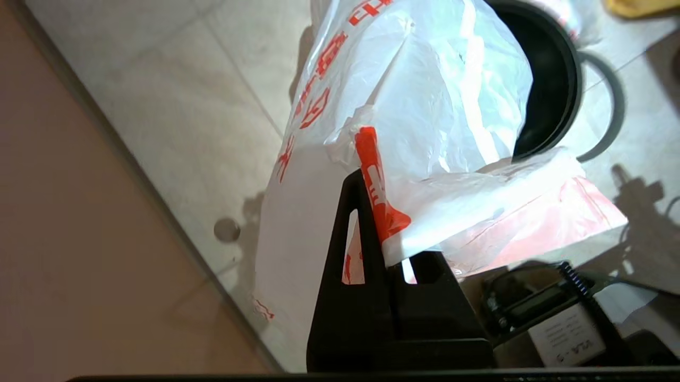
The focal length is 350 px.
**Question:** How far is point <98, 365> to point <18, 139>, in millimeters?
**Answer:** Roughly 363 mm.

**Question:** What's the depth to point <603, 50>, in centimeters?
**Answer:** About 77.9 cm.

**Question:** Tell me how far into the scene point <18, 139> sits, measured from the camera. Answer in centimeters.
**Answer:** Close to 51.5 cm.

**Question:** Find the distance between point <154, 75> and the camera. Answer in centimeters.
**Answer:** It's about 78.9 cm away.

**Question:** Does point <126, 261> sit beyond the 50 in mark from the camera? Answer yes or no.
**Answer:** No

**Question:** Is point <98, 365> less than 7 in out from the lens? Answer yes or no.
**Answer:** No

